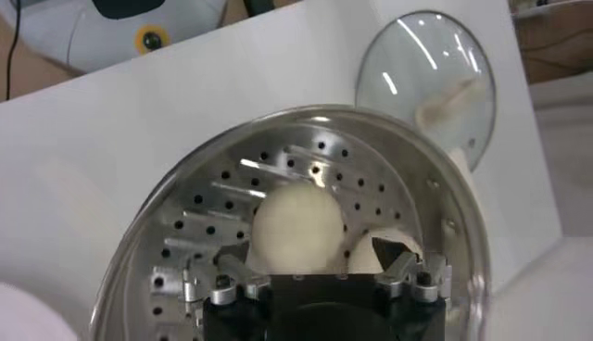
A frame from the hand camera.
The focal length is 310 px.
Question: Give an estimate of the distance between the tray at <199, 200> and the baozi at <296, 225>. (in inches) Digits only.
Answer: 3.2

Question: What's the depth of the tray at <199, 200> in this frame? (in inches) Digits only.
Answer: 9.6

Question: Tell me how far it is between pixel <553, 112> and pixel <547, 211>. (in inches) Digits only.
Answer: 26.6

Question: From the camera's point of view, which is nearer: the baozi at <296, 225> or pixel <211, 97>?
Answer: baozi at <296, 225>

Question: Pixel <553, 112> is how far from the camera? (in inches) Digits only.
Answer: 42.4

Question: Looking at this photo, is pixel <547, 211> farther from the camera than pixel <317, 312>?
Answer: yes

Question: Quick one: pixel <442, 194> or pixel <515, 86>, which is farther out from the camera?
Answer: pixel <515, 86>

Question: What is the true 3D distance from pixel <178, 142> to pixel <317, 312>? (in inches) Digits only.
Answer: 11.8

